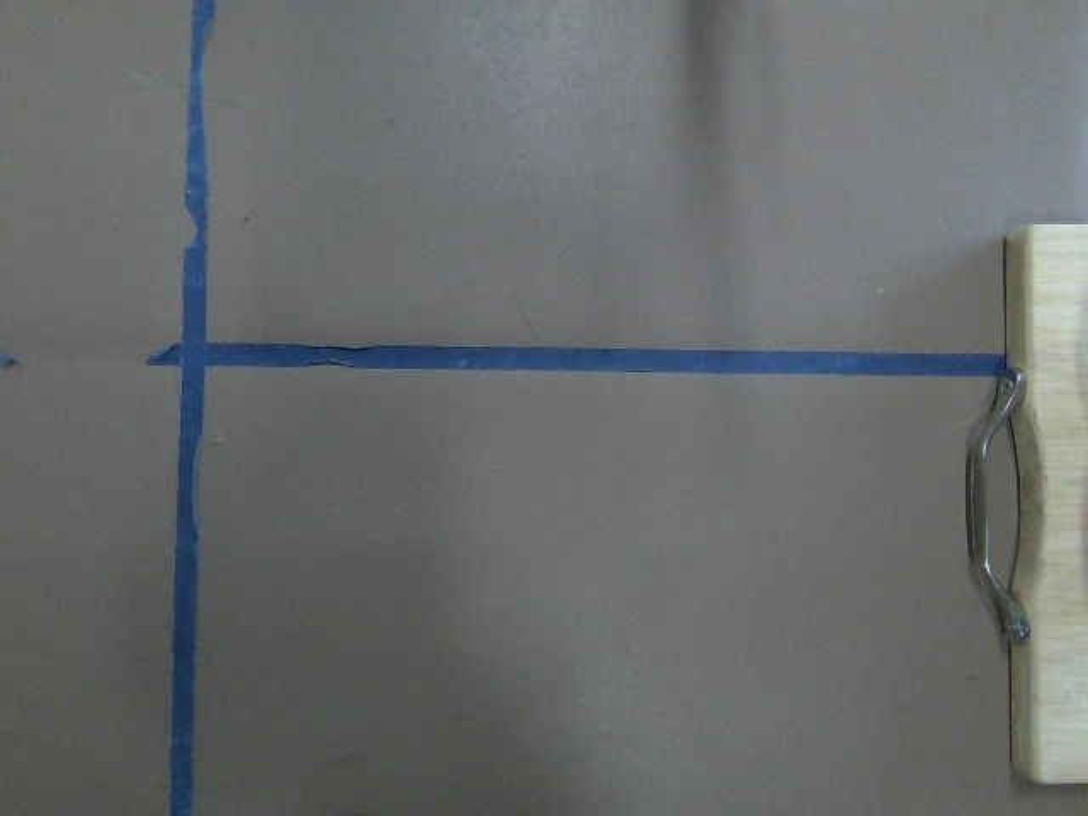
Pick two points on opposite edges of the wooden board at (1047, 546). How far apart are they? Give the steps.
Actual size ≈ 23.6 cm
Edges: (1047, 226), (1047, 781)
Size in the image = 781 - 226 = 555 px
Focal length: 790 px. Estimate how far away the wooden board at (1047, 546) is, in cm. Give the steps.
Distance from the camera = focal length * actual size / size in the image = 790 * 23.6 / 555 = 33.6 cm
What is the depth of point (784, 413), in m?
0.344
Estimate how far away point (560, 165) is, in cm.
34.1
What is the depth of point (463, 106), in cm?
34.0
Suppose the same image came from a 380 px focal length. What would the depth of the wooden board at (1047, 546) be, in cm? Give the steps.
Distance from the camera = focal length * actual size / size in the image = 380 * 23.6 / 555 = 16.2 cm
